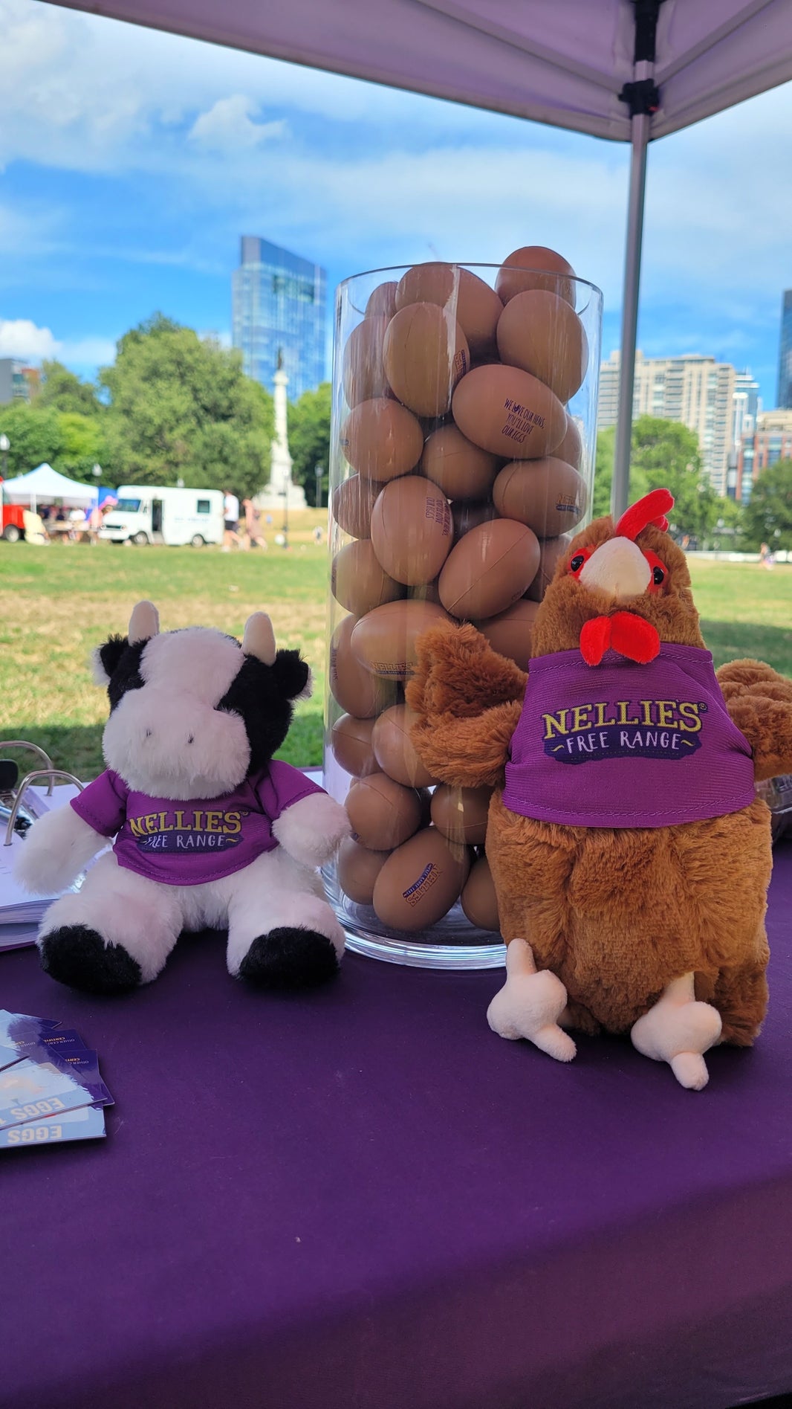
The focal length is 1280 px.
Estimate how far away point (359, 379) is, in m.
0.690
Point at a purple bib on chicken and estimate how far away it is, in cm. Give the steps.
Position in the image: (628, 743)
Edges: (513, 743), (749, 746)
Size in pixels = sqrt((749 - 513)^2 + (746 - 743)^2) = 236 px
Real size ≈ 10.5 cm
Distance from the camera = focal length * real size / size in pixels = 1280 * 10.5 / 236 = 56.9 cm
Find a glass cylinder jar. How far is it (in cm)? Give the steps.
Position in the image: (436, 554)
Edges: (391, 960), (481, 267)
Size in pixels = sqrt((481 - 391)^2 + (960 - 267)^2) = 699 px
Real size ≈ 36.3 cm
Distance from the camera = focal length * real size / size in pixels = 1280 * 36.3 / 699 = 66.5 cm
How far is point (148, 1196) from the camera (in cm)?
47.8
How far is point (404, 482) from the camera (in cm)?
66.4
